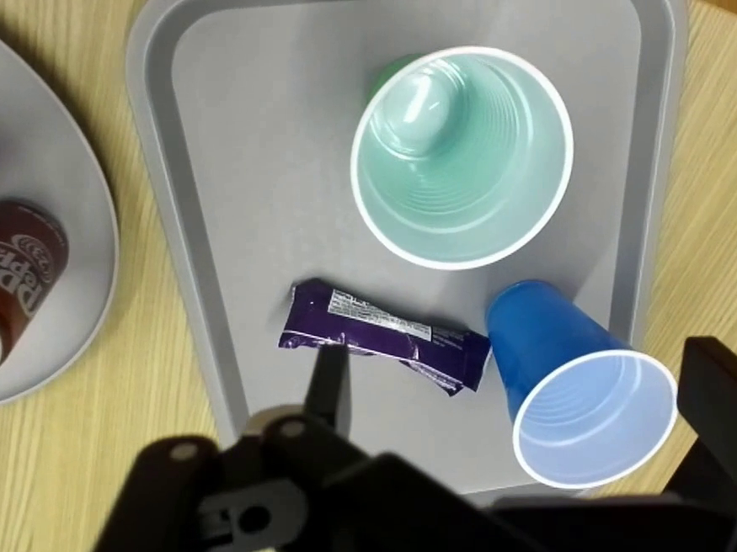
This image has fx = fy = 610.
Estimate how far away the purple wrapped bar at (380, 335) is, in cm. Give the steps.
Physical span ≈ 14.2 cm
Edges: (289, 310), (484, 365)
Span in pixels = √((484 - 289)² + (365 - 310)²) = 203 px
Depth = focal length × physical span / span in pixels = 610 × 14.2 / 203 = 42.7 cm
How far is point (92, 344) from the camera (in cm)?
40.0
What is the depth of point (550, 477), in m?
0.351
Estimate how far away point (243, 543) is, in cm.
10.4
